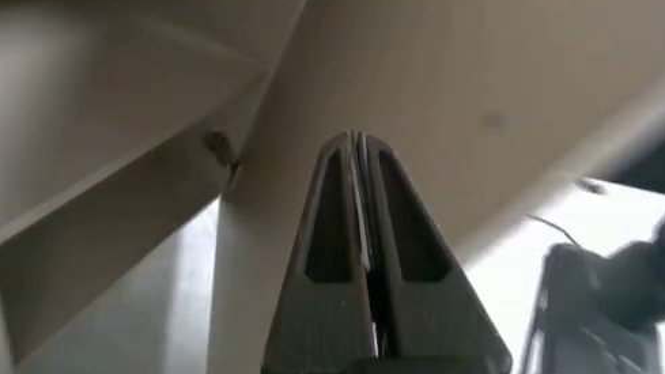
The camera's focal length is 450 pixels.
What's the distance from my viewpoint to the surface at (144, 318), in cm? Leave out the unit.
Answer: 74.4
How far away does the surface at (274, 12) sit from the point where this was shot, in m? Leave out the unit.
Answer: 0.529
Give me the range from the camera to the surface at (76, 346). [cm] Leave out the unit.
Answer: 67.4
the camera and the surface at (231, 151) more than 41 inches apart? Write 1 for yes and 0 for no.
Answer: 0
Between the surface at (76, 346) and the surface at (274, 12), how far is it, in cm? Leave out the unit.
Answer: 57.6
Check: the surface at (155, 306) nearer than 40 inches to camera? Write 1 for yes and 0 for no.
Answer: 1
